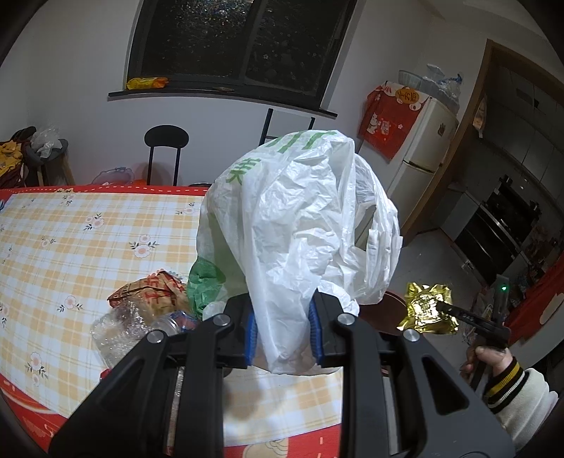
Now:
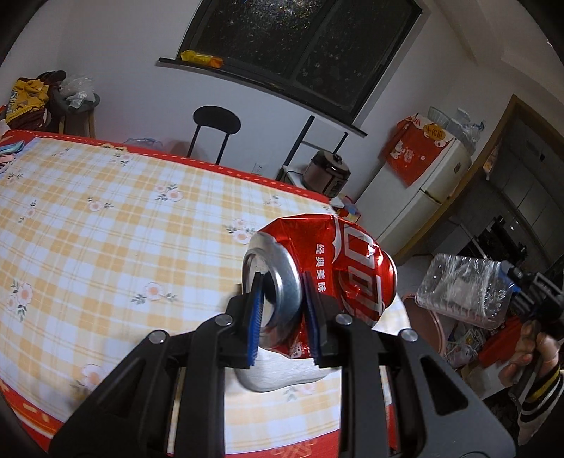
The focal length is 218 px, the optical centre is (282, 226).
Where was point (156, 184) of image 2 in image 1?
[87, 216]
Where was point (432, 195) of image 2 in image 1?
[419, 165]
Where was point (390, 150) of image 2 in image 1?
[366, 126]
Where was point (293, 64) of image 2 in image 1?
[238, 62]
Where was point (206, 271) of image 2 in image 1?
[105, 285]
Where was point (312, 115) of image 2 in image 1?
[270, 108]
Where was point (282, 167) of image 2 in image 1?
hidden
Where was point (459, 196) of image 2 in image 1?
[453, 160]
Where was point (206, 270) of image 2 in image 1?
[105, 284]
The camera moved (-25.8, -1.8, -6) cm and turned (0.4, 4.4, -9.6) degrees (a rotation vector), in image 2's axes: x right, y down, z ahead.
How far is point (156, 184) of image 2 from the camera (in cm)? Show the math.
Same point in image 1: (87, 216)
Lens distortion: too large to triangulate
Estimated depth: about 42.5 cm
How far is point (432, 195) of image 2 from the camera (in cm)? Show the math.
Same point in image 1: (419, 165)
Lens distortion: too large to triangulate
Estimated depth: about 142.3 cm
